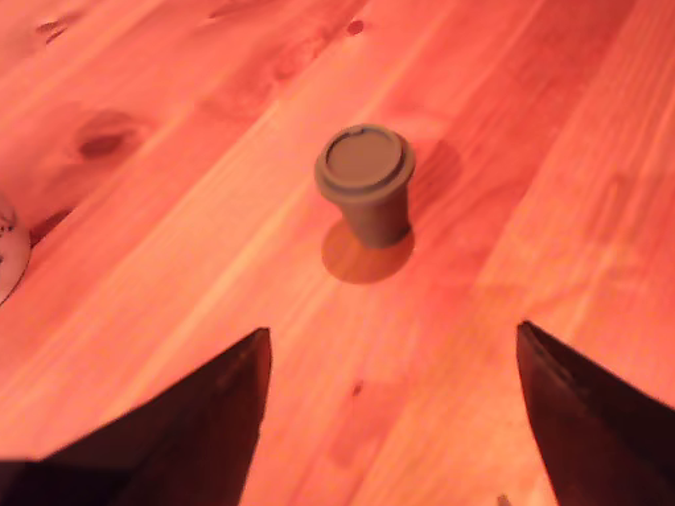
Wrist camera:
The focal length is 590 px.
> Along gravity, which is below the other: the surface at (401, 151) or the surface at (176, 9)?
surface at (176, 9)
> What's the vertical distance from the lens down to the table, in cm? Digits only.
18.6
